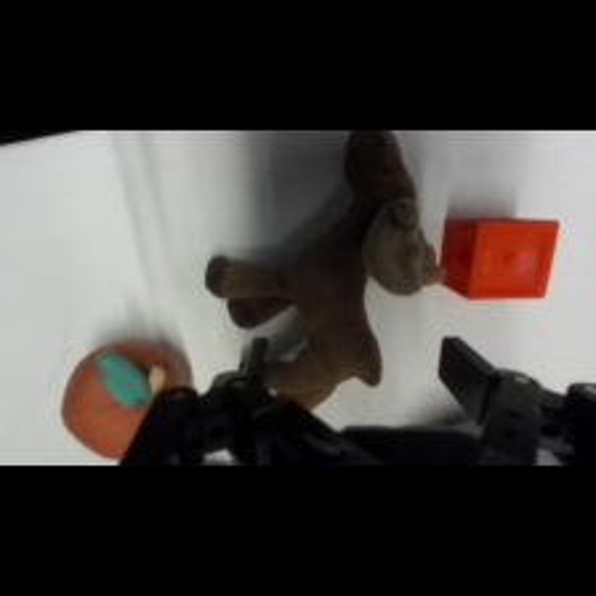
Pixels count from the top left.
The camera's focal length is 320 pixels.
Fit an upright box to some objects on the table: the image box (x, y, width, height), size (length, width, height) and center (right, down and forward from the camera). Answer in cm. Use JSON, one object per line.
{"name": "brown plush deer", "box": [208, 130, 236, 280], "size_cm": [18.1, 14.3, 7.9], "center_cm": [2.9, -1.4, 24.1]}
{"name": "red box", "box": [442, 221, 117, 80], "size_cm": [6.5, 5.5, 4.6], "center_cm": [15.1, -3.2, 25.3]}

